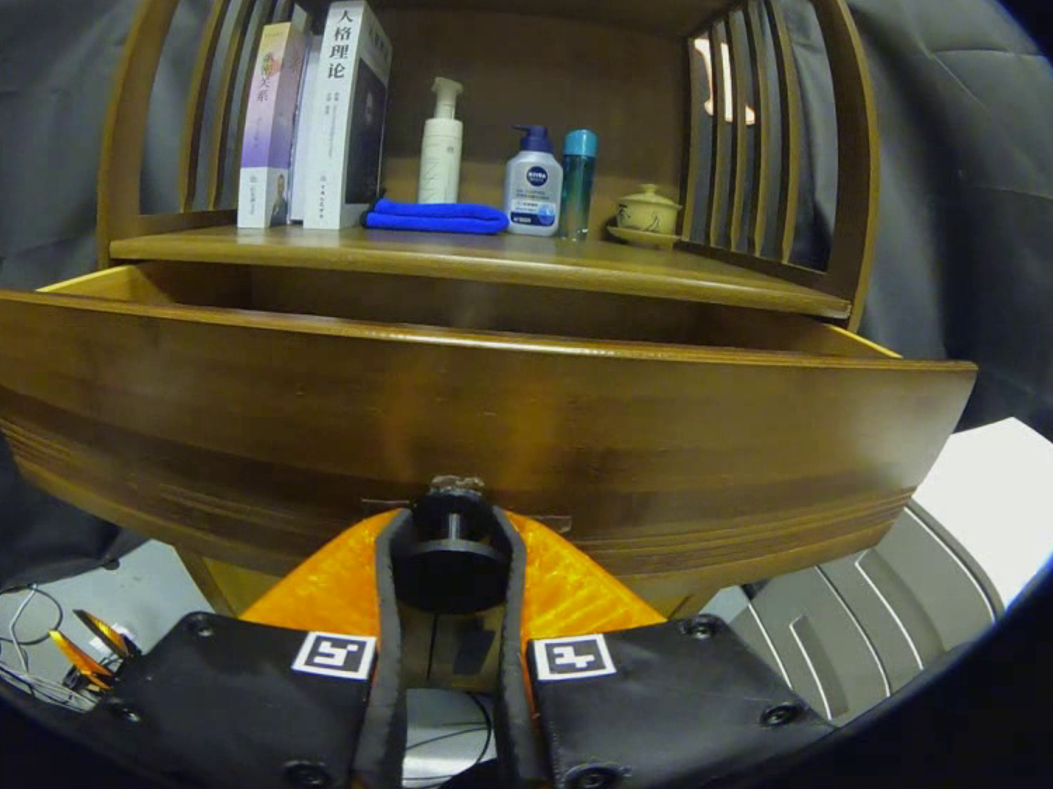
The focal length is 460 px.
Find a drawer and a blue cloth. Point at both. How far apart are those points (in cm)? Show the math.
Drawer: pixel (230, 402), depth ≈ 14.2 cm
Blue cloth: pixel (468, 219), depth ≈ 36.8 cm
Gap in the image plane ≈ 15.9 cm
Depth gap = 36.8 - 14.2 = 22.6 cm
Straight-line distance = sqrt(gap in the image plane^2 + depth gap^2) = sqrt(15.9^2 + 22.6^2) = 27.6 cm
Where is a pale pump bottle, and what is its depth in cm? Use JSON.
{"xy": [442, 138], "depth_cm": 40.1}
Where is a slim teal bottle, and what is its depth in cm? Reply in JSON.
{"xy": [580, 142], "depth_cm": 39.8}
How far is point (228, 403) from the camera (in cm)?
14.2
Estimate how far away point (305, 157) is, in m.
0.330
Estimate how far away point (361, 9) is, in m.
0.277
